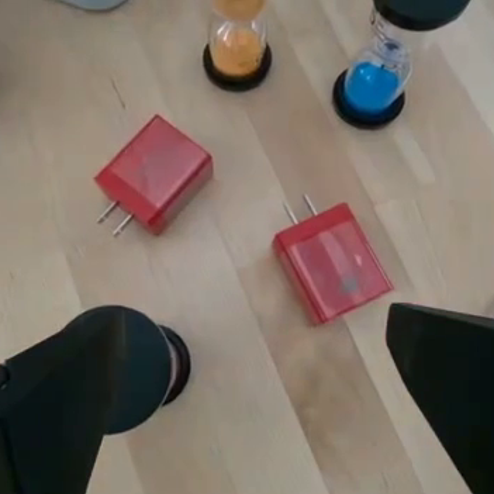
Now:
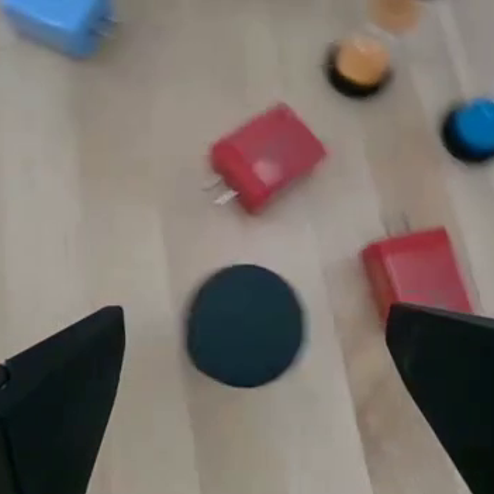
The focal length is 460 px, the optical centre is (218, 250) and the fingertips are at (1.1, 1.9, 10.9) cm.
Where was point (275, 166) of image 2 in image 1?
[161, 183]
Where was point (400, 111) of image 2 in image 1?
[288, 92]
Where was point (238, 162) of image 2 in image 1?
[123, 188]
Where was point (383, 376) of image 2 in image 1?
[315, 368]
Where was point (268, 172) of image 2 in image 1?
[155, 190]
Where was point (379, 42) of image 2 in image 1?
[247, 32]
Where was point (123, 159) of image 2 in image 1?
[19, 210]
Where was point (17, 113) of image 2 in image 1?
out of view
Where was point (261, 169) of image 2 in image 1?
[147, 190]
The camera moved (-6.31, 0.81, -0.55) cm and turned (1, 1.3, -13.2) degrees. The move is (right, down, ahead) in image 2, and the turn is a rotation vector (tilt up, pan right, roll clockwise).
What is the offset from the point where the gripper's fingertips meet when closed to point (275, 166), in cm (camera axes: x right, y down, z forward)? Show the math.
In image 1: (161, 183)
Lens distortion: small
Without the rotation = (161, 183) rotated by (-1, -1.3, 13.2) degrees = (167, 179)
Parallax in x = 167 - 275 = -108 px
Pixels from centre = 167 - 218 = -51 px
Depth = (focal length * move right - pixels from centre * move ahead) / parallax = (460 * (-6.31) - (-51) * (-0.55)) / (-108) = (-2902.6 - 28.05) / (-108) = -2930.65 / (-108) = 27.1 cm
Right of the camera = (x - centre x) * depth / focal length = (275 - 218) * 27.1 / 460 = 3.4 cm
Down from the camera = (y - centre y) * depth / focal length = (166 - 250) * 27.1 / 460 = -4.9 cm
Offset = (right, down, depth) - fingertips = (3.4, -4.9, 27.1) - (1.1, 1.9, 10.9) = (2.3, -6.8, 16.2) cm
Is that point where the fingertips would close? no
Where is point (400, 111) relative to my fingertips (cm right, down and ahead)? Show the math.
In image 1: (288, 92)
Lens distortion: small
Without the rotation = (288, 92) rotated by (-1, -1.3, 13.2) degrees = (310, 120)
Parallax in x = 310 - 400 = -90 px
Pixels from centre = 310 - 218 = 92 px
Depth = (focal length * move right - pixels from centre * move ahead) / parallax = (460 * (-6.31) - 92 * (-0.55)) / (-90) = (-2902.6 - (-50.6)) / (-90) = -2852 / (-90) = 31.7 cm
Right of the camera = (x - centre x) * depth / focal length = (400 - 218) * 31.7 / 460 = 12.5 cm
Down from the camera = (y - centre y) * depth / focal length = (111 - 250) * 31.7 / 460 = -9.6 cm
Offset = (right, down, depth) - fingertips = (12.5, -9.6, 31.7) - (1.1, 1.9, 10.9) = (11.4, -11.5, 20.8) cm
Is that point where the fingertips would close? no
